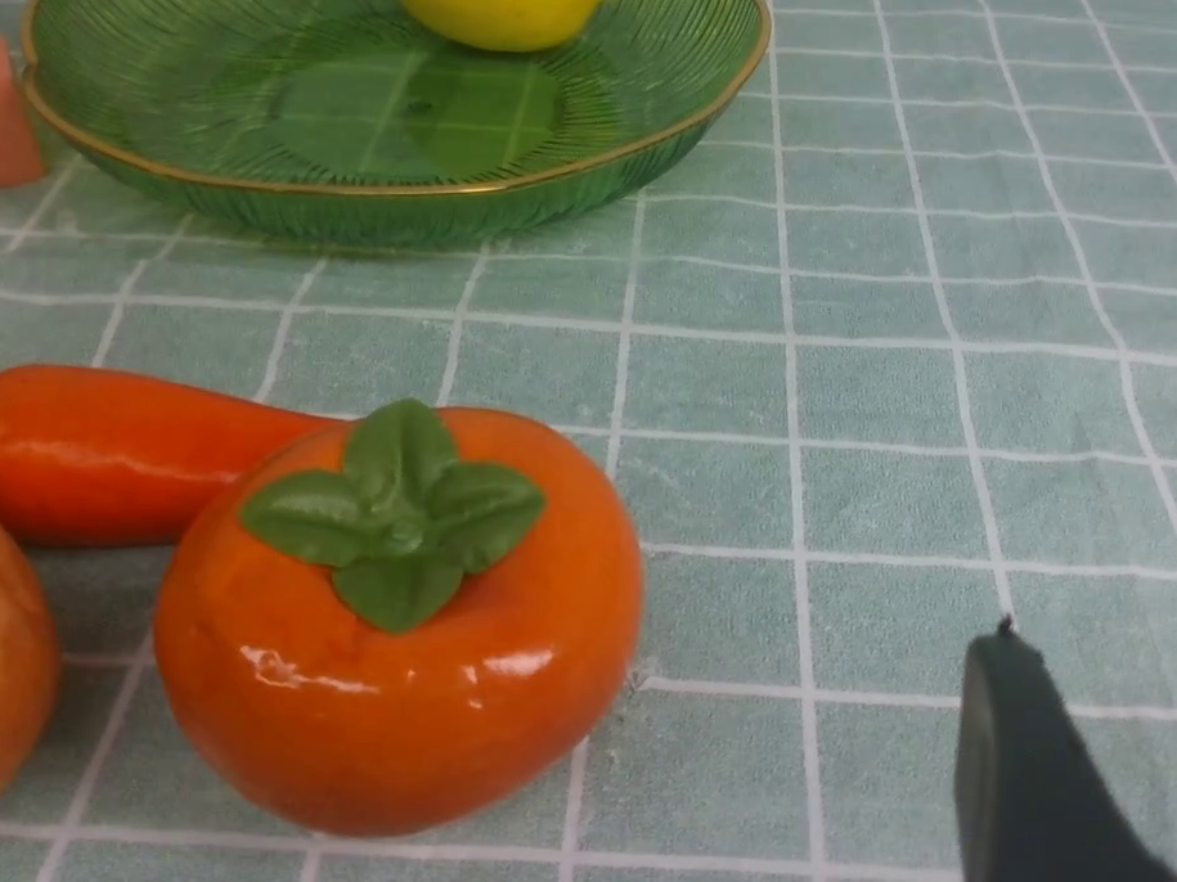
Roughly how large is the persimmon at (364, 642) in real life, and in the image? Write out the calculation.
Real size ~ 8.8 cm
Endpoints: (198, 750), (610, 484)
Size in pixels = sqrt((610 - 198)**2 + (750 - 484)**2) = 490 px
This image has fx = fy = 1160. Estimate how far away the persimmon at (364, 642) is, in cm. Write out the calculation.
Depth = focal length * real size / size in pixels = 1160 * 8.8 / 490 = 20.8 cm
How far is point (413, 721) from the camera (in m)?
0.191
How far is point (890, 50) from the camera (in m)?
0.486
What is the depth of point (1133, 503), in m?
0.303
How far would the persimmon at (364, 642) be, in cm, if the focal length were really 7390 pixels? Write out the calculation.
Depth = focal length * real size / size in pixels = 7390 * 8.8 / 490 = 132.7 cm
